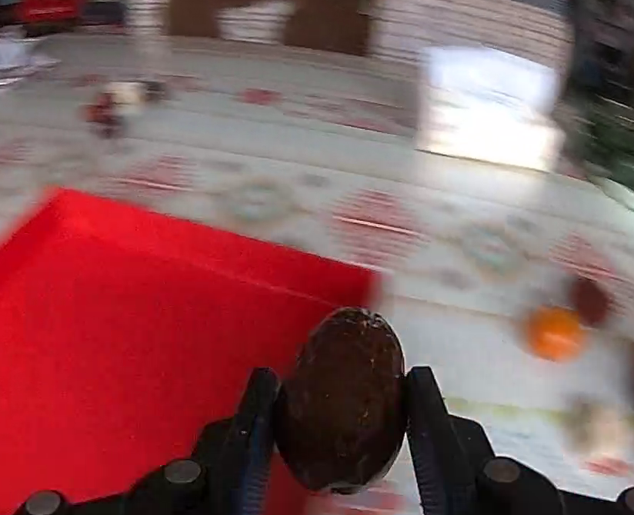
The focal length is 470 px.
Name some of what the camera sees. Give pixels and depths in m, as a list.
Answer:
- red box [98,323]: 0.247 m
- dark brown date [342,408]: 0.099 m

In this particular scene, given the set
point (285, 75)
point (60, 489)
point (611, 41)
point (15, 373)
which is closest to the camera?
point (60, 489)

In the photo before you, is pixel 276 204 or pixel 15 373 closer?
pixel 15 373

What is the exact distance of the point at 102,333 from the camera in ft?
0.793

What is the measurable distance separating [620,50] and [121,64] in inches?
153.88

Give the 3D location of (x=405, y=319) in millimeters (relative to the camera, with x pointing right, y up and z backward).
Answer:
(53, -37, -278)

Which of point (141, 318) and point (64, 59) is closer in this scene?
point (141, 318)

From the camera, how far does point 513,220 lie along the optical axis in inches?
14.65

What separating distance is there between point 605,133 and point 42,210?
555 mm

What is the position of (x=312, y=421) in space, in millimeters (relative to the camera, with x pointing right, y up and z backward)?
(-1, -36, -99)

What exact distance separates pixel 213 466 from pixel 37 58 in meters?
0.750

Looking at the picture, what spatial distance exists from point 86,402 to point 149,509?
0.557ft

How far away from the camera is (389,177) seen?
1.315ft

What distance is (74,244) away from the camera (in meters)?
0.289

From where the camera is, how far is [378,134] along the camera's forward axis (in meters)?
0.466

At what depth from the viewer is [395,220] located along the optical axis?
0.353m

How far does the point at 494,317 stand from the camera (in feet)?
0.935

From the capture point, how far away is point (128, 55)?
0.607 meters
